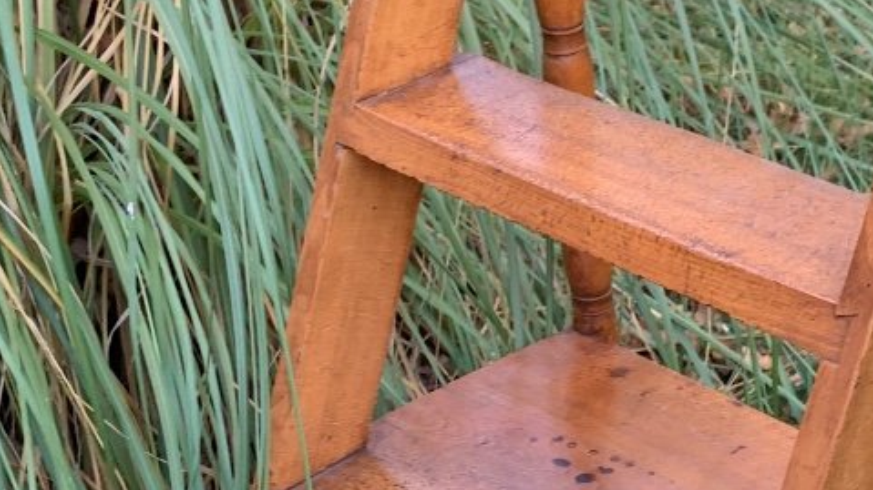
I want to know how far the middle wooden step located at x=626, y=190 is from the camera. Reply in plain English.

1.10 m, roughly.

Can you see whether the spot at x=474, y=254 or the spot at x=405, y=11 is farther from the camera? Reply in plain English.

That would be the spot at x=474, y=254.

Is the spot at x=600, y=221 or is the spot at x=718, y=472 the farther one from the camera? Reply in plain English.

That's the spot at x=718, y=472.

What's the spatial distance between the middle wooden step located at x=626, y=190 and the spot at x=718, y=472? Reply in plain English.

About 0.27 m apart.

